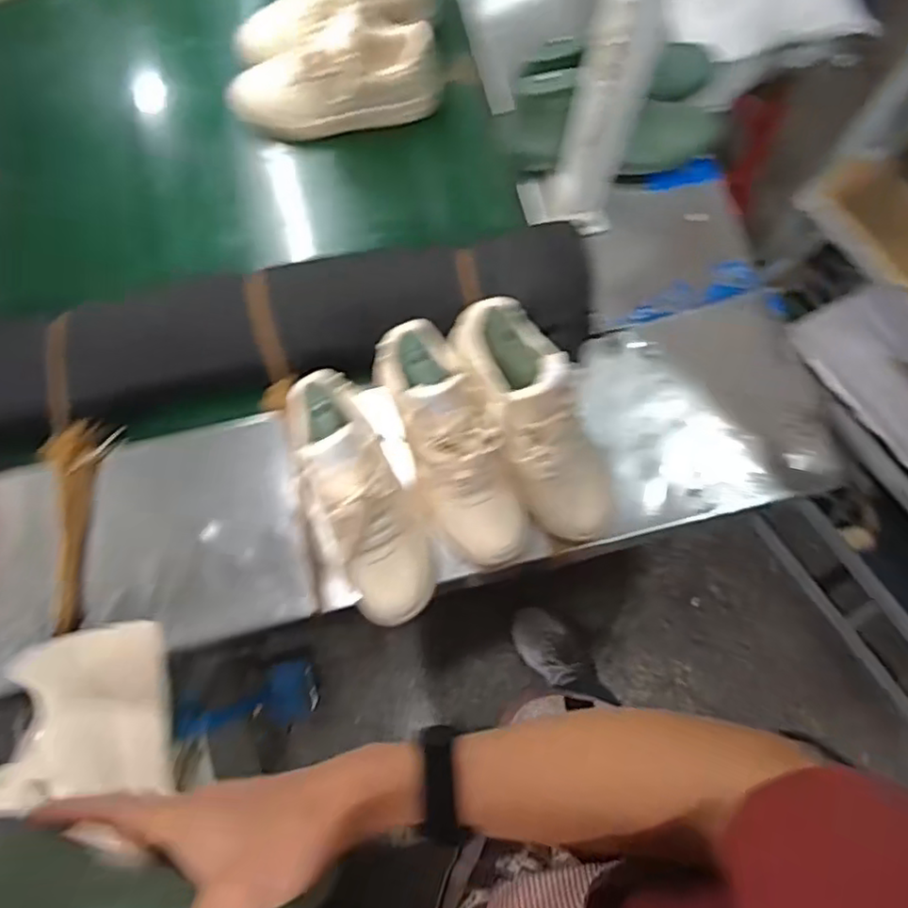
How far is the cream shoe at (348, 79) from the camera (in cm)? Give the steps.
Edge pixels: (227, 88), (443, 88)
Actual size parallel to the image plane ~ 28.3 cm
Size in the image = 443 - 227 = 216 px
Focal length ~ 650 px
Distance = focal length * actual size / size in the image = 650 * 28.3 / 216 = 85.2 cm
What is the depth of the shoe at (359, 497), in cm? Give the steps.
Edge pixels: (305, 375), (413, 617)
Actual size parallel to the image plane ~ 26.7 cm
Size in the image = sqrt((413 - 305)**2 + (617 - 375)**2) = 265 px
Distance = focal length * actual size / size in the image = 650 * 26.7 / 265 = 65.5 cm
